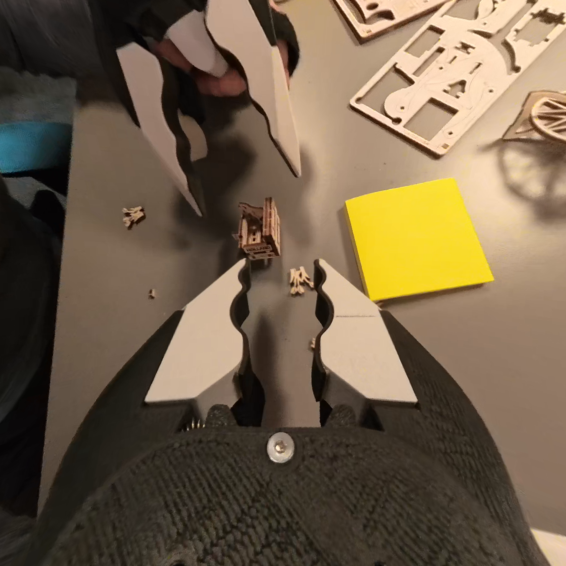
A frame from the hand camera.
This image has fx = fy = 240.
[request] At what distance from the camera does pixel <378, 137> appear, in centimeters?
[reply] 19.4 centimeters
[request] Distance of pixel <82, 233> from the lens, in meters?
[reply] 0.223 meters
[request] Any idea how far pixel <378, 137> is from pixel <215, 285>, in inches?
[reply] 7.2 inches
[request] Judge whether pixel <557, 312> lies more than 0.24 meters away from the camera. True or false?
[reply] False
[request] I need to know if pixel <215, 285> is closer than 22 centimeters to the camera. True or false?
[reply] True
